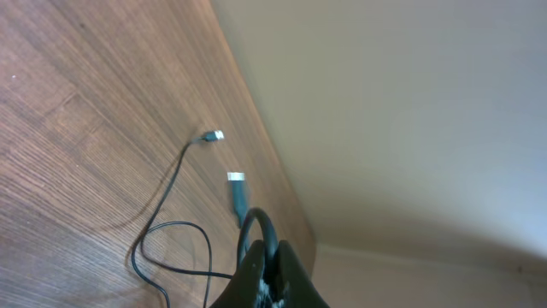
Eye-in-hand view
Input: What's the distance to point x=449, y=246 from the camera position?
Output: The camera sees point x=449, y=246 at a depth of 84.7 cm.
Input: How far does the camera sit from point x=26, y=137?
Output: The image puts point x=26, y=137 at a depth of 23.0 cm.
Input: is point x=16, y=69 closer than 10 cm to the camera
Output: no
